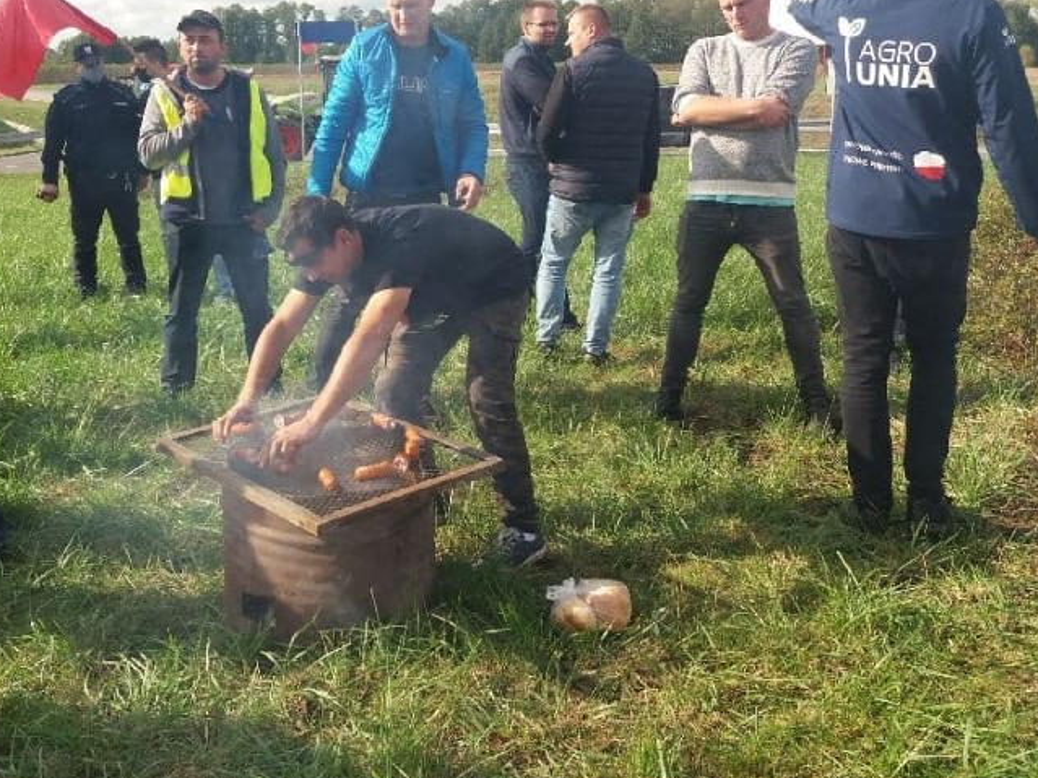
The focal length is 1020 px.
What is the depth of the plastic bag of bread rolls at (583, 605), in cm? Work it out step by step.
Opposite edges: (549, 605), (632, 605)
True span ≈ 27.0 cm
Span in pixels = 632 − 549 = 83 px
Distance from the camera = focal length × true span ÷ span in pixels = 1020 × 27.0 ÷ 83 = 331.8 cm
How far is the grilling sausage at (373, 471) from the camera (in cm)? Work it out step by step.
Opposite edges: (352, 477), (399, 468)
True span ≈ 15.3 cm
Span in pixels = √((399 − 352)² + (477 − 468)²) = 48 px
Distance from the camera = focal length × true span ÷ span in pixels = 1020 × 15.3 ÷ 48 = 325.1 cm
